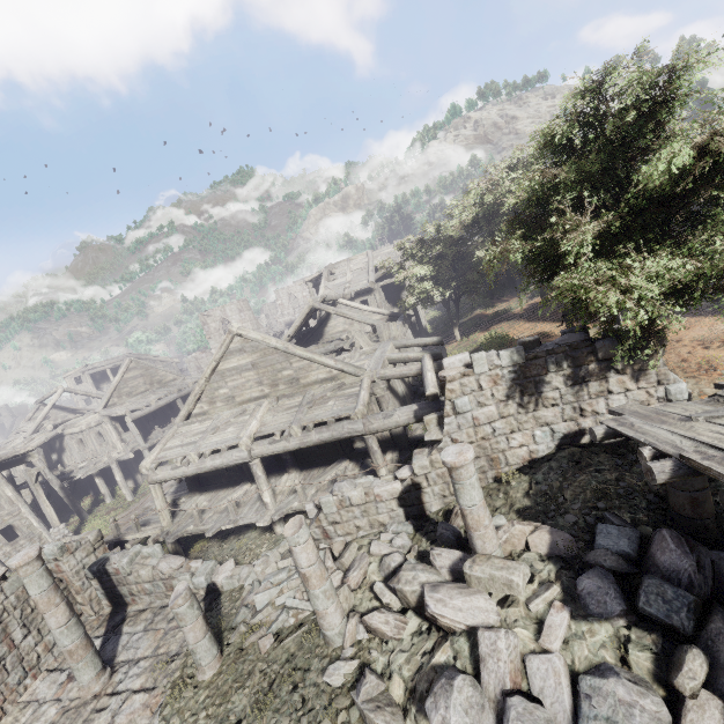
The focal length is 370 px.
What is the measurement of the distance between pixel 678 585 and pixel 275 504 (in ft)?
35.6

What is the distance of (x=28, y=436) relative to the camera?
1176 inches

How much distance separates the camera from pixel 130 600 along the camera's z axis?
12.0m

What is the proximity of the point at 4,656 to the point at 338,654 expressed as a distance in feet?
31.0

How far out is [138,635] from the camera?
1064 cm

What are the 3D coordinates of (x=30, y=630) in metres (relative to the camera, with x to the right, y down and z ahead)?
(-9.38, 7.62, 10.35)

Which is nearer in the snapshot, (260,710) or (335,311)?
(260,710)

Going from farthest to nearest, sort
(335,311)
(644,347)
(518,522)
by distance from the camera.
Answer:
1. (335,311)
2. (644,347)
3. (518,522)

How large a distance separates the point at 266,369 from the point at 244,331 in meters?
1.68

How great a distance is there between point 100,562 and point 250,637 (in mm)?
6599

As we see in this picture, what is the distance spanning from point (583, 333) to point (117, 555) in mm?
14962

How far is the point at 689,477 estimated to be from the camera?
4.79 metres

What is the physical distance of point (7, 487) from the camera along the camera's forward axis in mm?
20090

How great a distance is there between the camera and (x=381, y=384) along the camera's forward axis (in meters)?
13.7

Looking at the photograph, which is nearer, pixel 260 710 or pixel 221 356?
pixel 260 710

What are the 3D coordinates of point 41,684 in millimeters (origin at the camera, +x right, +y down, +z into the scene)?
(-8767, 8801, 9977)

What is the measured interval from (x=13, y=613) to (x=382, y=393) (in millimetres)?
12404

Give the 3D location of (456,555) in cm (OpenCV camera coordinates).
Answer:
(188, 387, 735)

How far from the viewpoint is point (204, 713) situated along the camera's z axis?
24.8ft

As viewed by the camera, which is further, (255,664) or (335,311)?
(335,311)

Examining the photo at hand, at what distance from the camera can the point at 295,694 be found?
7004 mm

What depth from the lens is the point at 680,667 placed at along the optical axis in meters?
4.50

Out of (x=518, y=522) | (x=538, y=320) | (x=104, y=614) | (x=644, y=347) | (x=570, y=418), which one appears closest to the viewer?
(x=518, y=522)
